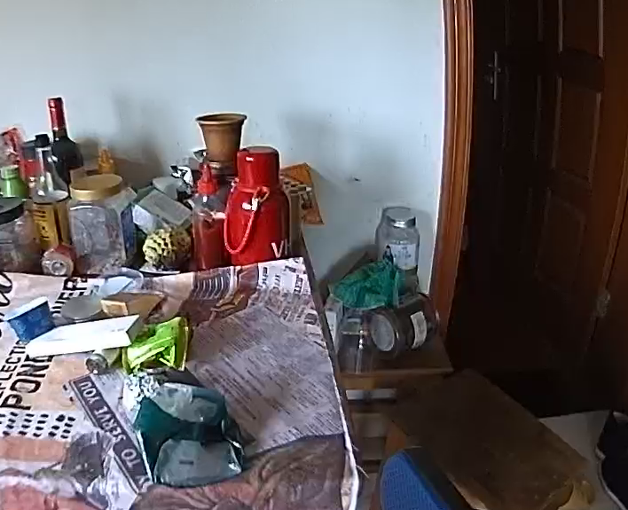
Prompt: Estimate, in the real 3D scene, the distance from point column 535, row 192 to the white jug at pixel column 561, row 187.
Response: No white jug in view, so I can't say.

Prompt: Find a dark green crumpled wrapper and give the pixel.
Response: column 189, row 427

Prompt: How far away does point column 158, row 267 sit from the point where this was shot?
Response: Roughly 873 mm.

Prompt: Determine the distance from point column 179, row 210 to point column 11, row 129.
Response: It's about 433 mm.

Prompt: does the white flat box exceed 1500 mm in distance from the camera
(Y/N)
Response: N

